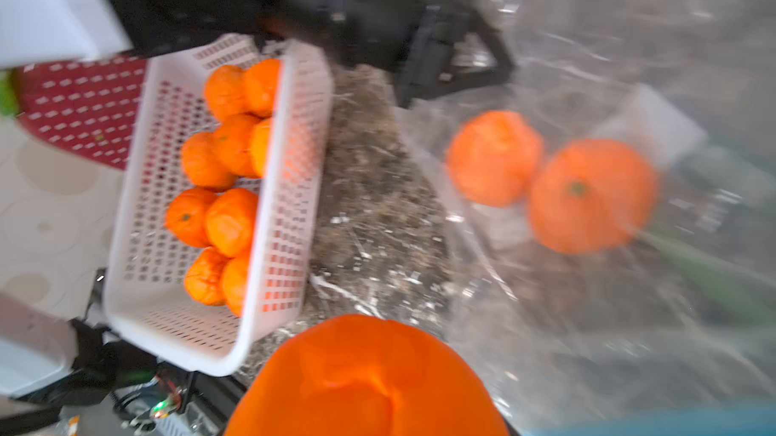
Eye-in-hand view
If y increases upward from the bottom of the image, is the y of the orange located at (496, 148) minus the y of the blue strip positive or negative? positive
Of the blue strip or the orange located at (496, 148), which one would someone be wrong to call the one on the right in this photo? the orange
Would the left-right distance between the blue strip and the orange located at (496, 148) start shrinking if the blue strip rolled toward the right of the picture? no
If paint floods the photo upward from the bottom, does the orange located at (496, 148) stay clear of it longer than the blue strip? yes
